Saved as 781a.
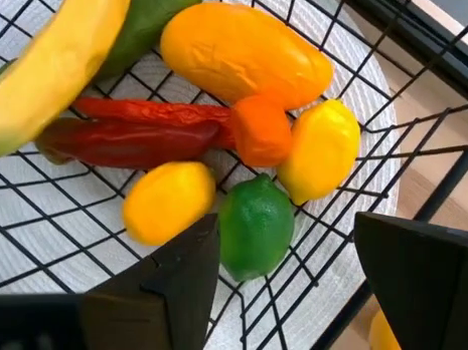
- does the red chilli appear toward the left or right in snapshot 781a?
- left
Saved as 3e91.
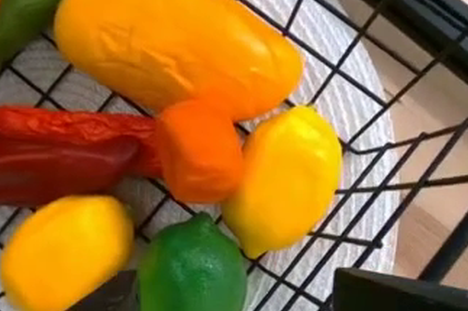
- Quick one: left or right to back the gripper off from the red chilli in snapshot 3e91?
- right
